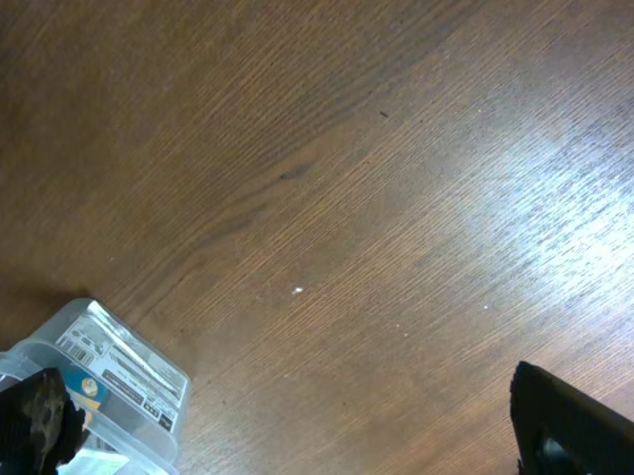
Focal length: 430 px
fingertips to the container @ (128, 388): 21 centimeters
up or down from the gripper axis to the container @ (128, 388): down
